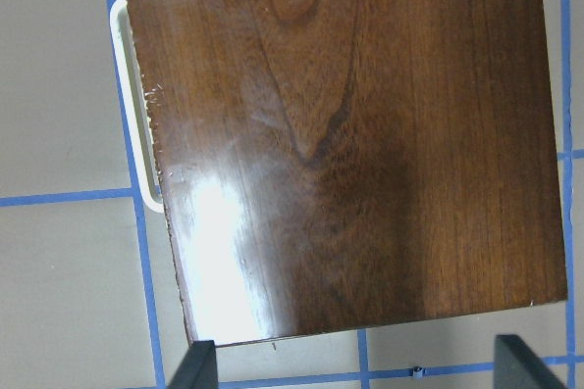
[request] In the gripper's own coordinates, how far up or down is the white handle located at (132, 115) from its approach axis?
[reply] 0.089 meters up.
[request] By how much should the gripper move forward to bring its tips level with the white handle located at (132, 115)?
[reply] 0.205 meters.
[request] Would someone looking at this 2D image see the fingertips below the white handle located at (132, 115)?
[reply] Yes.
